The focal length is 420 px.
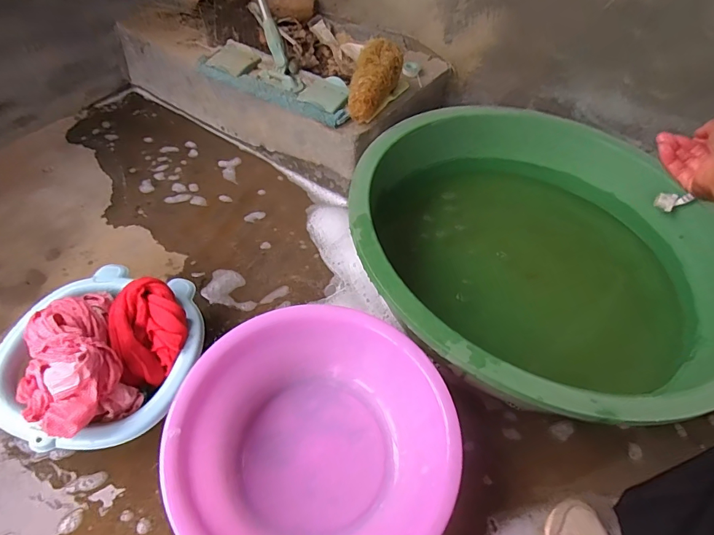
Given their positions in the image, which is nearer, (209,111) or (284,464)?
(284,464)

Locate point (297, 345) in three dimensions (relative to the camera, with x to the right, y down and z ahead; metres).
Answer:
(-0.101, 0.133, 0.723)

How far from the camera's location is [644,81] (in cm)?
92.9

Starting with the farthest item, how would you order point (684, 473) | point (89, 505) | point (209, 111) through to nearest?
point (209, 111) → point (89, 505) → point (684, 473)

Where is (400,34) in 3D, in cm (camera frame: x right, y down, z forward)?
(12.2, -64.7, 117.6)

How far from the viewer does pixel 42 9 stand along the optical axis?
40.29 inches

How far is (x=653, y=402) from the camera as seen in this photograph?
56.9 centimetres

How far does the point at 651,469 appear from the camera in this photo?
0.684 m

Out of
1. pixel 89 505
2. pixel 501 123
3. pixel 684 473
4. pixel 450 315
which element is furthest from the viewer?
pixel 501 123

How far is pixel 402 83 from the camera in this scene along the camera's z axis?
3.401 ft

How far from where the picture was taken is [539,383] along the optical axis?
0.563 m

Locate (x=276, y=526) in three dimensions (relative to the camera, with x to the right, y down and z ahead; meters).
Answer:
(-0.114, 0.365, 0.597)

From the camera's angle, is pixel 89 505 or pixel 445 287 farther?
pixel 445 287

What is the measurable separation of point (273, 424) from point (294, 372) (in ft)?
0.288

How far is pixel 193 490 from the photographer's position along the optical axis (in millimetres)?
529

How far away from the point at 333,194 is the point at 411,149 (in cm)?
21.4

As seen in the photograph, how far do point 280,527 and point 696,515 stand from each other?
1.600ft

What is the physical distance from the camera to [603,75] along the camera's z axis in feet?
3.193

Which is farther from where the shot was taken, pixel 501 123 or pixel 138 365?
pixel 501 123

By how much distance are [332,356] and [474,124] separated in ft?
2.157

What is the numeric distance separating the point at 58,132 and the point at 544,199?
1.252 m

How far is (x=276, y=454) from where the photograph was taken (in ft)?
2.171

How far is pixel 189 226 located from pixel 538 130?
0.840 m
